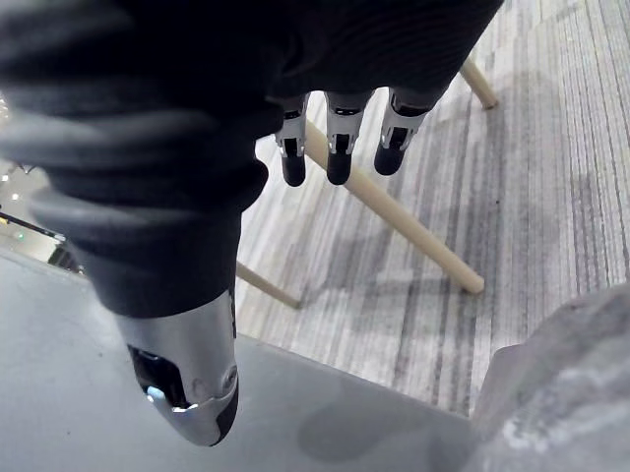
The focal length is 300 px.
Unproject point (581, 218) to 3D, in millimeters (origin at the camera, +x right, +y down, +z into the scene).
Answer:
(433, -44, 467)

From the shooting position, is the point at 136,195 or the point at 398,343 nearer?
the point at 136,195

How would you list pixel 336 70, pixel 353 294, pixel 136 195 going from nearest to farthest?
pixel 136 195, pixel 336 70, pixel 353 294

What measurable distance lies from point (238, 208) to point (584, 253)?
0.583 meters

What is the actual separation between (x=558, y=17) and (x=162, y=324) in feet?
3.242

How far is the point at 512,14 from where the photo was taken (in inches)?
29.16

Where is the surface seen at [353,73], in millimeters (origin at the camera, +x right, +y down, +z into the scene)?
(12, -44, 75)

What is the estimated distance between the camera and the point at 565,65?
59.1 cm

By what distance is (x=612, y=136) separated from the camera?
19.05 inches

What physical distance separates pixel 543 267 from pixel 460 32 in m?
0.537

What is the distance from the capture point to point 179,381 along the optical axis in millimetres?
69

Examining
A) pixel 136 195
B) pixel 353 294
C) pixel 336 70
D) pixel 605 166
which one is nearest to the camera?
pixel 136 195

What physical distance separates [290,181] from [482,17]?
0.131 meters

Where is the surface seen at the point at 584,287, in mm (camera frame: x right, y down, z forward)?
(405, 60, 432)

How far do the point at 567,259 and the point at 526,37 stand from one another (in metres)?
0.565

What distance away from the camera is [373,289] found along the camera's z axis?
684mm

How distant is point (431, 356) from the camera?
0.534 meters

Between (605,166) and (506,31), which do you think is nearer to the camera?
(605,166)

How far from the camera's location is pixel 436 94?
0.098 metres

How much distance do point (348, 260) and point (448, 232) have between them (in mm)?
252

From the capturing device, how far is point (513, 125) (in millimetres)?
615

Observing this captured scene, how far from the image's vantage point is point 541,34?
662 millimetres

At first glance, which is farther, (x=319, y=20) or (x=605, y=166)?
(x=605, y=166)
